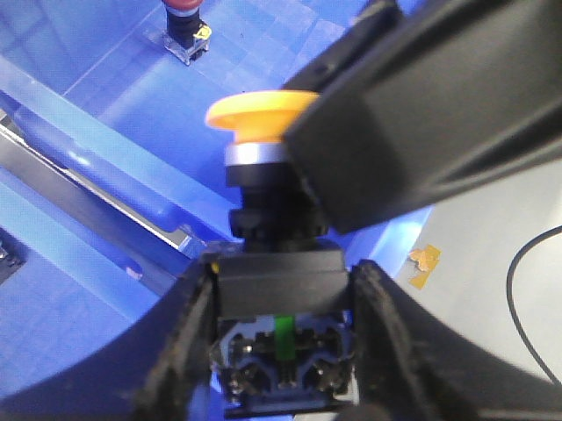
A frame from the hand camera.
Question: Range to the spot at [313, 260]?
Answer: 4.4 in.

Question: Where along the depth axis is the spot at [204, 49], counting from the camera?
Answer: 18.0 in.

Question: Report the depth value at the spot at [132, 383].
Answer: 2.5 in.

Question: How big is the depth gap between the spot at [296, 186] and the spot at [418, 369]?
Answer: 1.6 in.

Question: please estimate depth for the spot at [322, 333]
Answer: 4.5 in.

